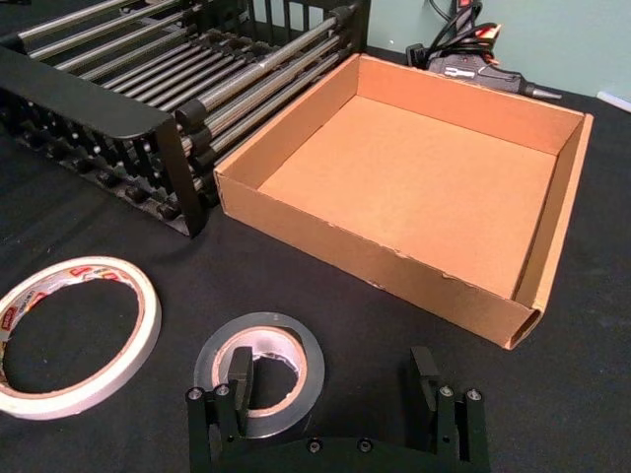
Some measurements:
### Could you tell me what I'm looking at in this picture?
A black-covered surface holds an open cardboard box, a black rack with metal rods and two rolls of tape, one white and one grey. A dark tool with a cord lies behind the box, against a pale green wall. The black jaws of a gripper reach in from the bottom edge.

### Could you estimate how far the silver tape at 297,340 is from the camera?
7.8 inches

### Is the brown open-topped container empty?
Yes, there is nothing inside it.

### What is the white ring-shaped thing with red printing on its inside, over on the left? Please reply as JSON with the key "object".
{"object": "roll of tape"}

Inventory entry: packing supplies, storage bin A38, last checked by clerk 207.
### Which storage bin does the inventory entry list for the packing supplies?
Bin A38

